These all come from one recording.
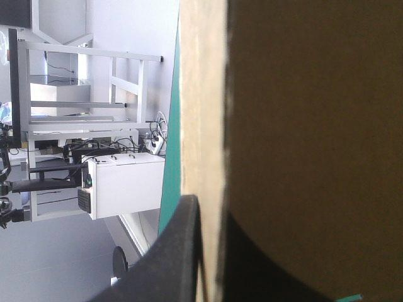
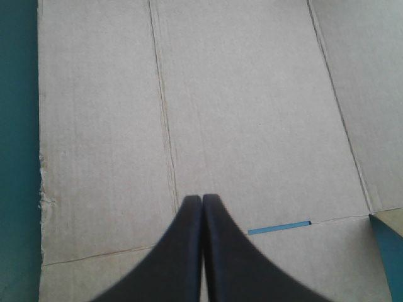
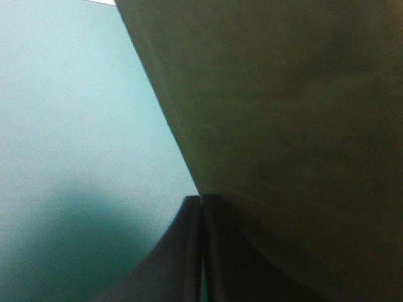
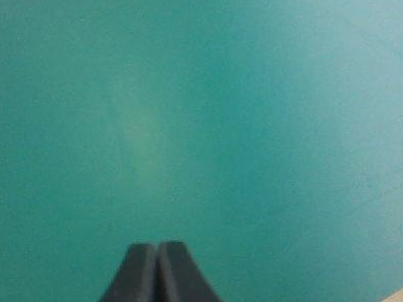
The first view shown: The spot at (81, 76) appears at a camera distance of one hundred eighty-three inches.
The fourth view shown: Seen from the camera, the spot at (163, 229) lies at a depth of fifteen inches.
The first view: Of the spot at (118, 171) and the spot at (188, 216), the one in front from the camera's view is the spot at (188, 216).
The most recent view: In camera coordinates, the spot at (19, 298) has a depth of sixteen inches.
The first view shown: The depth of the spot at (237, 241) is three inches.
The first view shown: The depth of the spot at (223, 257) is three inches.
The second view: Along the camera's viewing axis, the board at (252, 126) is twelve inches out.
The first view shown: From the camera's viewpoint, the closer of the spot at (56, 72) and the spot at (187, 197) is the spot at (187, 197).
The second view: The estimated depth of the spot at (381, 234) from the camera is eleven inches.
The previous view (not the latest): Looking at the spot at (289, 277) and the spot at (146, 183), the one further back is the spot at (146, 183).
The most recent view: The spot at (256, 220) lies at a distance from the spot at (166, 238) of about three inches.
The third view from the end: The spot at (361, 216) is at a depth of twelve inches.
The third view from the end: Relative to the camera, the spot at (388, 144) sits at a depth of thirteen inches.
